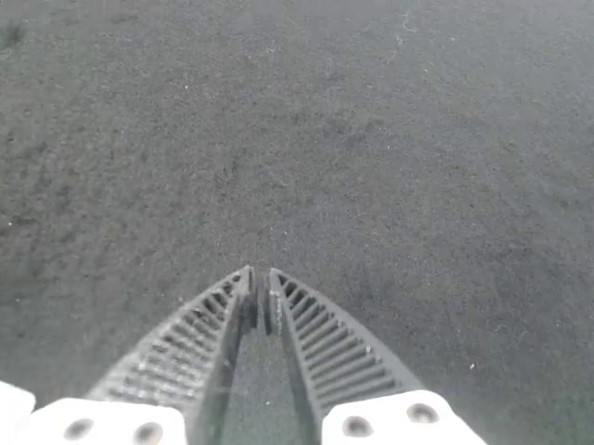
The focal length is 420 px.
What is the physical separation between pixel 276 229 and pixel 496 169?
125 millimetres

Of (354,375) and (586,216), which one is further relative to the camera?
(586,216)

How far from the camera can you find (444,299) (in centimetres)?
19.0

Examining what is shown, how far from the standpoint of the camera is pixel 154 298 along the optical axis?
183 mm

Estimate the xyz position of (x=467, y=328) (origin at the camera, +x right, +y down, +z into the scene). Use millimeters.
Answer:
(77, 49, 185)

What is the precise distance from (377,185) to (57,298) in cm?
15.8

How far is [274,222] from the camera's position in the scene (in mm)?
204

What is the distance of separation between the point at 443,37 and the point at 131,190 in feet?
0.714

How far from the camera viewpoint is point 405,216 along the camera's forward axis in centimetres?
21.0

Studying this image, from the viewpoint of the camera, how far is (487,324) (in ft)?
0.612

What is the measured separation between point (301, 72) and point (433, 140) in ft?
0.289

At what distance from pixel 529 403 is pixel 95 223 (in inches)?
8.06

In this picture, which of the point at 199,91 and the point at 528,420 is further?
the point at 199,91

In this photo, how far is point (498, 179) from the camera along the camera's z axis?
0.225m

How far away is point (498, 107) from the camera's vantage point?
251 millimetres

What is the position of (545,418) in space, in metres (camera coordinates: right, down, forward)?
(0.101, 0.081, 0.168)

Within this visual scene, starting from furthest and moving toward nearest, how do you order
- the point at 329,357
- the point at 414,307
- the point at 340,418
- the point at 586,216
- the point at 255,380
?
1. the point at 586,216
2. the point at 414,307
3. the point at 255,380
4. the point at 329,357
5. the point at 340,418

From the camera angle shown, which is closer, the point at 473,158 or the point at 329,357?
the point at 329,357

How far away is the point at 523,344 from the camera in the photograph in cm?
18.3

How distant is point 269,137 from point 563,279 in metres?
0.161

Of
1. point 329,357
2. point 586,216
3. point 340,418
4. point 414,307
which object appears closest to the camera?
point 340,418

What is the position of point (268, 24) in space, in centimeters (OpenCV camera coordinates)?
(-1.5, -12.5, 27.4)

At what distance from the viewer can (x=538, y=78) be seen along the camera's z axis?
0.265 metres
